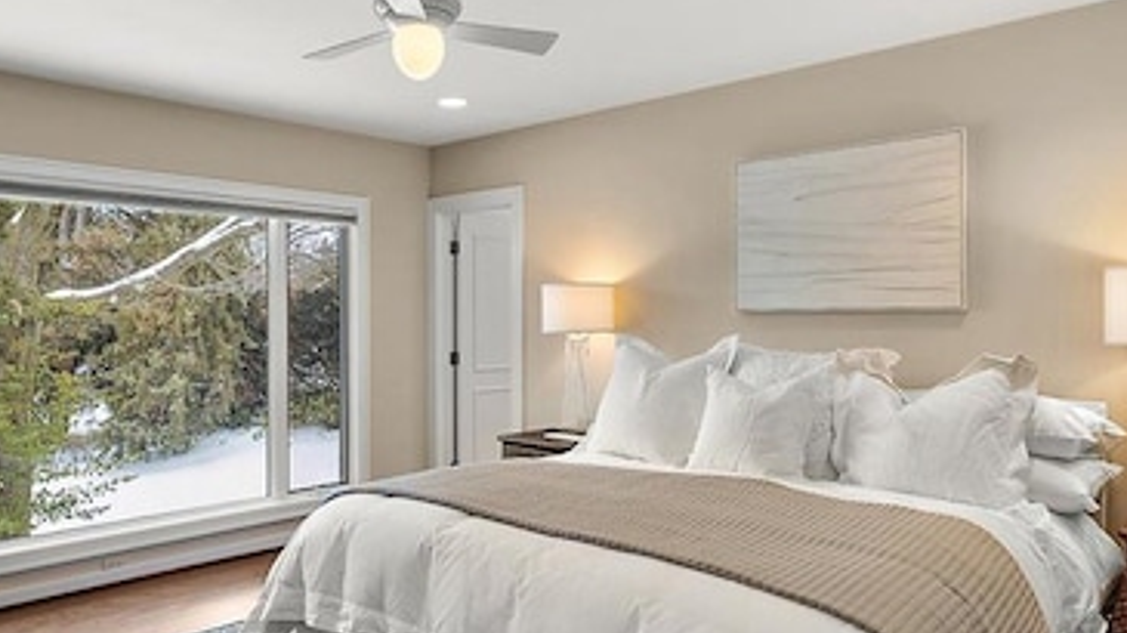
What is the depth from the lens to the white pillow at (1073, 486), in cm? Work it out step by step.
Edge pixels: (1027, 469), (1121, 469)
Actual size across the line of sight ≈ 30.3 cm
Size in pixels = 1121 - 1027 = 94 px
Focal length ≈ 870 px
Depth = focal length * actual size / size in pixels = 870 * 30.3 / 94 = 280.4 cm
